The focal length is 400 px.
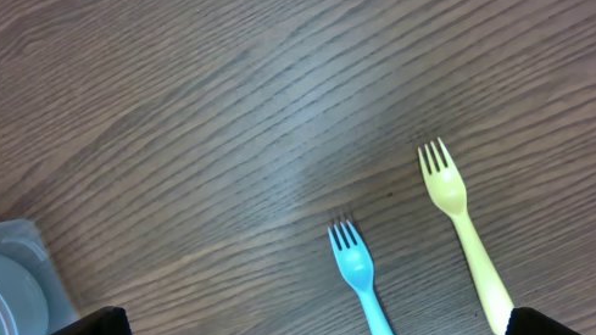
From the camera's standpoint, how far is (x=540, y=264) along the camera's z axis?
0.933 feet

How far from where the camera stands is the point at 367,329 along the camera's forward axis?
0.994 feet

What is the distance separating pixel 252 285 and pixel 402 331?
12.3 cm

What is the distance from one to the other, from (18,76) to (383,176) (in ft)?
0.958

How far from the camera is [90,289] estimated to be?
32.6cm

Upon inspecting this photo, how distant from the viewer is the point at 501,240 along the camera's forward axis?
0.938ft

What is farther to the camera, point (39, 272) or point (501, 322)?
point (39, 272)

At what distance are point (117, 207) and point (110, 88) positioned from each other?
0.093m

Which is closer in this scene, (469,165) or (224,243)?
(469,165)

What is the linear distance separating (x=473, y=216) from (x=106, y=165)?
28.4 centimetres

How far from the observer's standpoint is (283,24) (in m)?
0.290

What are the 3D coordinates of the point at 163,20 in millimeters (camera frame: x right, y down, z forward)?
(-99, -109, 300)

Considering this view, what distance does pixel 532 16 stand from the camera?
0.271 m

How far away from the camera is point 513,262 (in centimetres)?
28.6

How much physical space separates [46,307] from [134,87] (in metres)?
0.190

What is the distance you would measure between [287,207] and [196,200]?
0.071 m

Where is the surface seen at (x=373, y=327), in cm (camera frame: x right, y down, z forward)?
(5.8, 12.1, 29.3)

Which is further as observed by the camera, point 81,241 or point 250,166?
point 81,241

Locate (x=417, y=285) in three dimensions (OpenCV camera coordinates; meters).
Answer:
(0.092, 0.091, 0.296)

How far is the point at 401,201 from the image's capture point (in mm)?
292

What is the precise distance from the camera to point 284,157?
0.980ft
